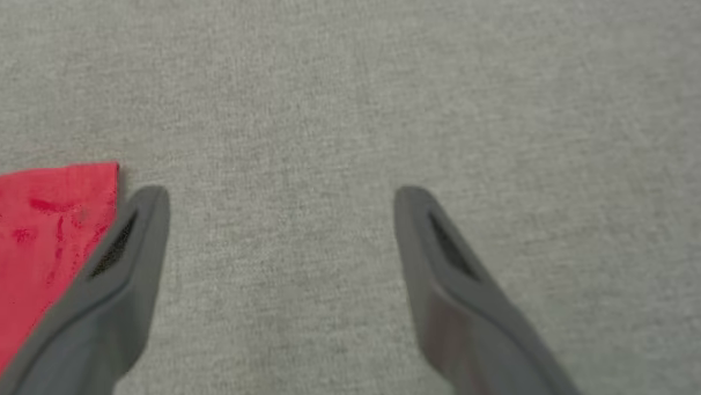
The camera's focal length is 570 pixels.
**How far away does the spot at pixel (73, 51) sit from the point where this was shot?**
9.0 inches

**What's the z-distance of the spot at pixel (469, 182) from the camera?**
7.2 inches

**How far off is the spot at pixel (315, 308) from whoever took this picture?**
6.4 inches

